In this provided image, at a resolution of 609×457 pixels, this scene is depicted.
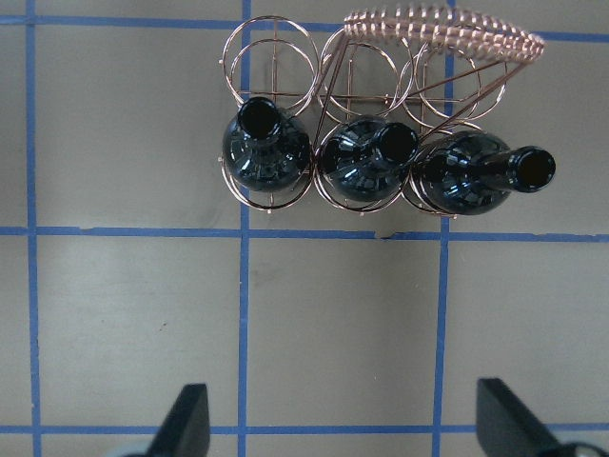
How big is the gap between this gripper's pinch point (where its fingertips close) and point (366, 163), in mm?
195

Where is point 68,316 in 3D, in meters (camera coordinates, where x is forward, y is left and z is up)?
(0.514, 0.284, -0.107)

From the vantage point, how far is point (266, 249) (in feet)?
1.697

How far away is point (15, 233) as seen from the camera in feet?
1.657

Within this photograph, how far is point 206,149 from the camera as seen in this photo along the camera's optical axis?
0.507 meters

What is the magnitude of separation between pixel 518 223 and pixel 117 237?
473 mm

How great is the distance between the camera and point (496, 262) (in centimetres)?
52.8

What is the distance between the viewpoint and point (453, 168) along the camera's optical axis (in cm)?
35.3

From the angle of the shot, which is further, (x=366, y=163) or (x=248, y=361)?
(x=248, y=361)

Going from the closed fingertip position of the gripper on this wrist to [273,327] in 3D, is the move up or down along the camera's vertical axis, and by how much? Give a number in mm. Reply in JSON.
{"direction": "down", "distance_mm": 61}

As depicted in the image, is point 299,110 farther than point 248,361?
No

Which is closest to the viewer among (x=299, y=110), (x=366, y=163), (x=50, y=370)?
(x=366, y=163)

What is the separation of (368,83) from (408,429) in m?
0.419

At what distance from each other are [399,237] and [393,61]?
0.204 metres

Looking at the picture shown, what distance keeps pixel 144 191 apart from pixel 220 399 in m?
0.262

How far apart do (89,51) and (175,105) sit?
11.2cm

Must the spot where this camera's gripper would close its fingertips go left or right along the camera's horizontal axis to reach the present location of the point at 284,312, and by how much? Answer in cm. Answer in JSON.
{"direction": "left", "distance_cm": 4.2}

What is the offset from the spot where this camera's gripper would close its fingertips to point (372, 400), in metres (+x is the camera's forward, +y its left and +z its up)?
(0.374, -0.065, -0.152)

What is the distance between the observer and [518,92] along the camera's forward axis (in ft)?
1.694

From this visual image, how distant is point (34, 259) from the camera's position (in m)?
0.508

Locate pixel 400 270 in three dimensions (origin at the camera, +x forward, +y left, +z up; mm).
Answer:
(524, -107, -54)

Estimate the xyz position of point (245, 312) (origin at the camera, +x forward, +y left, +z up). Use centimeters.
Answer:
(52.1, 7.7, -10.3)

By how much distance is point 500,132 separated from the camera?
51.8 centimetres

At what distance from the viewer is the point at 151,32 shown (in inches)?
19.52

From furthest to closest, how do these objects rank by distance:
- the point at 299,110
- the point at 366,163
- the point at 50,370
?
the point at 50,370 → the point at 299,110 → the point at 366,163

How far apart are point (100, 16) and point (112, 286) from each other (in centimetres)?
30.7
